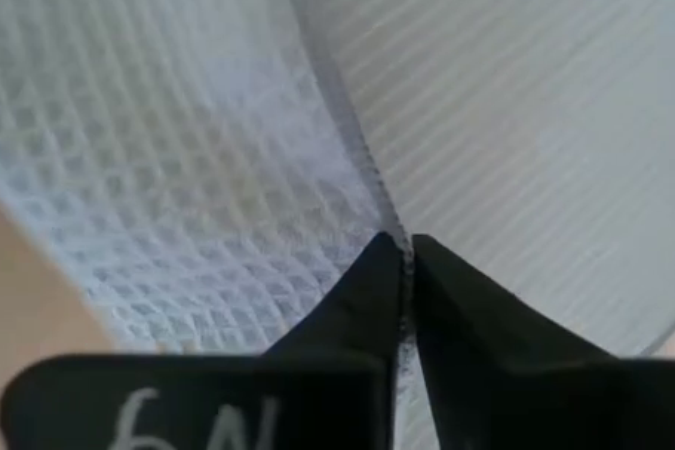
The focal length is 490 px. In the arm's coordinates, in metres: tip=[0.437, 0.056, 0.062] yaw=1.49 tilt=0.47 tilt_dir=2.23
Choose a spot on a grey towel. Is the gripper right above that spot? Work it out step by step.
Grey towel: pixel (371, 213)
Going straight down, the gripper lands at: (316, 226)
Offset right in the picture ≈ 0.021 m
Offset up in the picture ≈ 0.004 m
Picture right, in the arm's axes = (cos(yaw), sin(yaw)) = (cos(1.49), sin(1.49)) = (0.081, 0.997)
Picture up, in the arm's axes = (-sin(yaw), cos(yaw)) = (-0.997, 0.081)
Move = offset right · picture right + offset up · picture up = 0.021 · (0.081, 0.997) + 0.004 · (-0.997, 0.081) = (-0.002, 0.021) m
Goal = tip + move = (0.437, 0.056) + (-0.002, 0.021) = (0.435, 0.077) m
Distance to move = √((-0.002)² + 0.021²) = 0.021 m
Lined up (within 0.02 m)? 0.021 ≥ 0.02, so no
